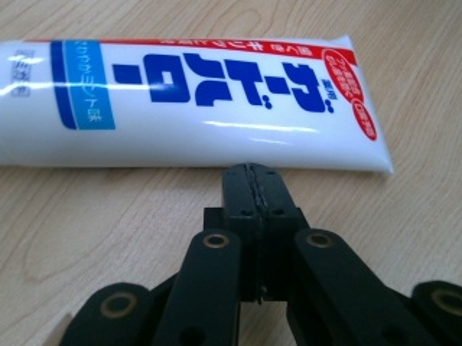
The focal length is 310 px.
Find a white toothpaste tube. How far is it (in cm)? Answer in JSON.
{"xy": [207, 103], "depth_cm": 9.7}
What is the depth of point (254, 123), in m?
0.10
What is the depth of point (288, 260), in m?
0.08
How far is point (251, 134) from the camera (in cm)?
10.0
